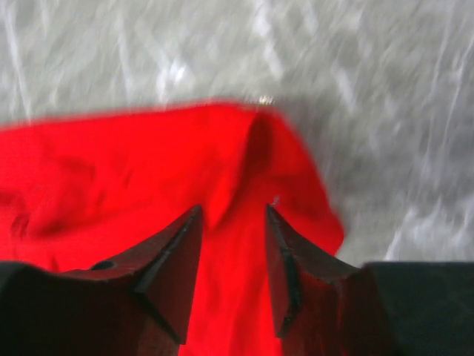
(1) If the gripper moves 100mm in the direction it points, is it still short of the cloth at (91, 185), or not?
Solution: No
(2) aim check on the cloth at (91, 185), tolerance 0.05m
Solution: No
